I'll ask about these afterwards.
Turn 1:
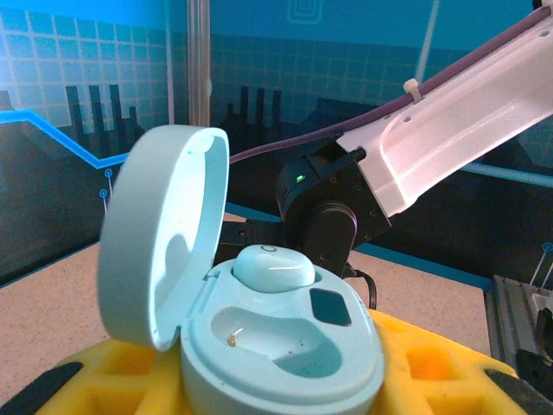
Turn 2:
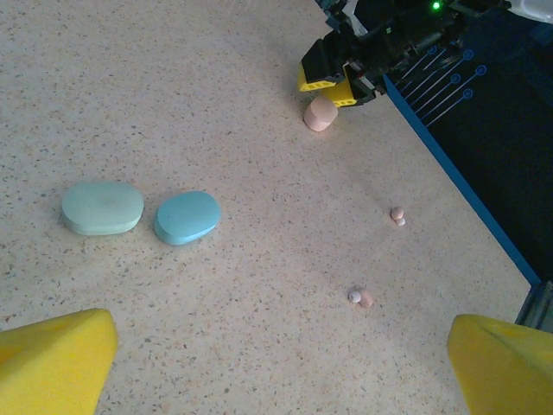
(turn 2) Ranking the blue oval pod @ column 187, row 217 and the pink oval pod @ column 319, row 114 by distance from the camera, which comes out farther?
pink oval pod
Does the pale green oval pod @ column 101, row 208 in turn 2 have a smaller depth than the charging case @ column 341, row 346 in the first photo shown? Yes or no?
No.
